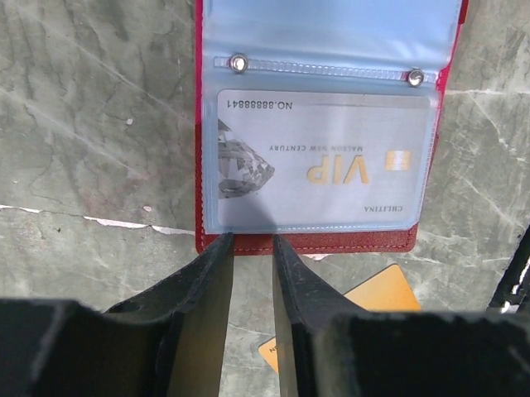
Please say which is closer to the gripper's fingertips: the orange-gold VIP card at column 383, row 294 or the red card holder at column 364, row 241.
The red card holder.

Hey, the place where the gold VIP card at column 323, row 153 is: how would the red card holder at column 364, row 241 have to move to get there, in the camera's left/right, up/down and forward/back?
Left 2.3 cm, up 3.8 cm, back 2.3 cm.

